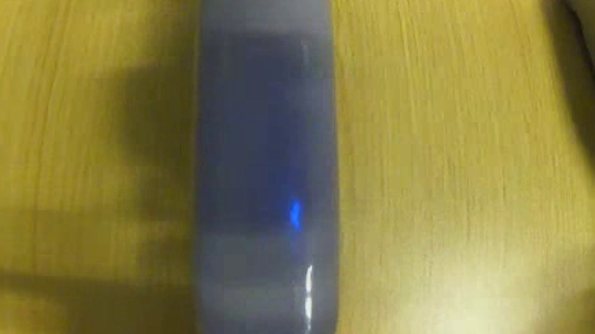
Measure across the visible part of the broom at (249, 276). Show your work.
Physical size: about 3.5 cm
Endpoints: (194, 276), (338, 276)
Apparent size = 338 - 194 = 144 px
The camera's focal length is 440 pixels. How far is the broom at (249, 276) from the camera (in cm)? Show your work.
Depth = focal length * physical size / apparent size = 440 * 3.5 / 144 = 10.7 cm
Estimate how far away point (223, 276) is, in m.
0.10
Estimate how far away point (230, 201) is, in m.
0.10
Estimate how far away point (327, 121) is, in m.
0.11
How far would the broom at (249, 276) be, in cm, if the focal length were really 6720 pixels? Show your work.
Depth = focal length * physical size / apparent size = 6720 * 3.5 / 144 = 163.3 cm
